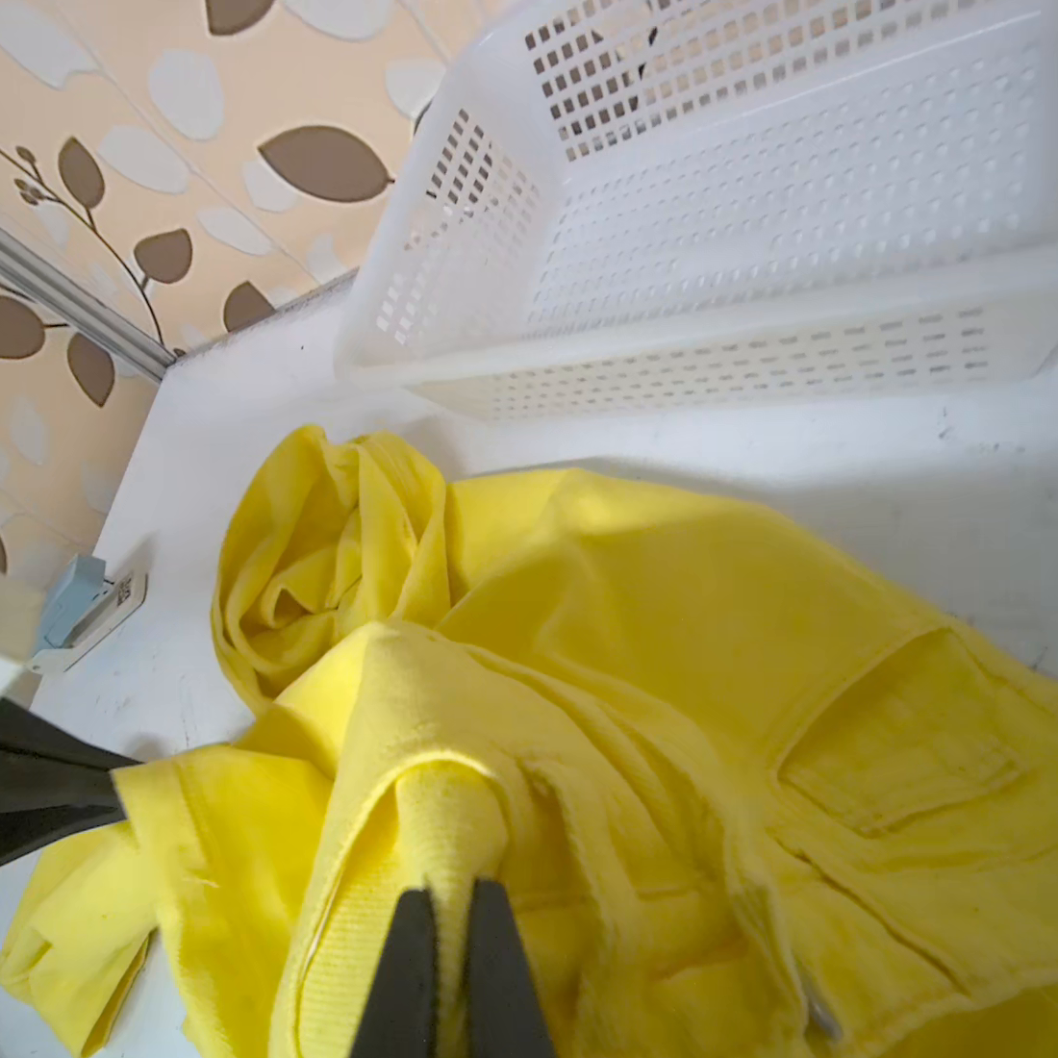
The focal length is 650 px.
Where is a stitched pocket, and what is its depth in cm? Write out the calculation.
Location: (902, 750)
Opposite edges: (820, 808), (993, 690)
Span in pixels = √((993 − 820)² + (808 − 690)²) = 209 px
Real span ≈ 6.6 cm
Distance from the camera = focal length × real span / span in pixels = 650 × 6.6 / 209 = 20.5 cm
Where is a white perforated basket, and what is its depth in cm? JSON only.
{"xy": [723, 197], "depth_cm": 37.8}
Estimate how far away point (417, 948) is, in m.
0.08
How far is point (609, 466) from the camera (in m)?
0.35
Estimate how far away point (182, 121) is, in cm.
57.7
